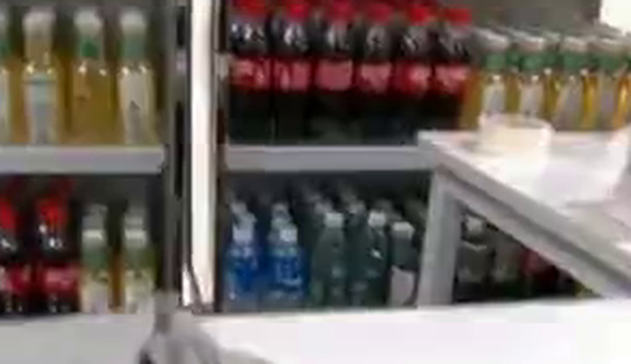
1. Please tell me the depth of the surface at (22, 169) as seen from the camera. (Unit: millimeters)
1097mm
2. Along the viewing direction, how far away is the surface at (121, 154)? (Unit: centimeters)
112cm
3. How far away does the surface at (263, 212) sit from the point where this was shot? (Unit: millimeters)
1359mm
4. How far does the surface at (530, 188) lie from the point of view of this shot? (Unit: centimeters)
83cm
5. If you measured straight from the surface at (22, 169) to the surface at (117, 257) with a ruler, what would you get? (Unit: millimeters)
218mm
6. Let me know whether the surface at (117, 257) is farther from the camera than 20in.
yes
